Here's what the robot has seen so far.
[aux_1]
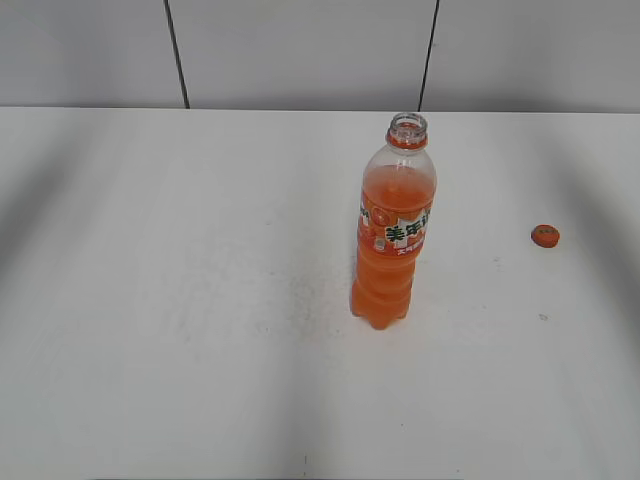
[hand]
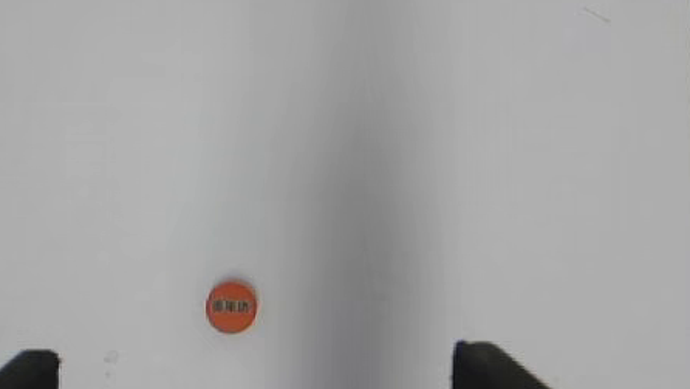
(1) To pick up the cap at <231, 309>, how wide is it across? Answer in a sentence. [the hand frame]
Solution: The width of the cap at <231, 309> is 3 cm.
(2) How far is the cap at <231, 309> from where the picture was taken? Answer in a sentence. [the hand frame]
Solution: The depth of the cap at <231, 309> is 43 cm.
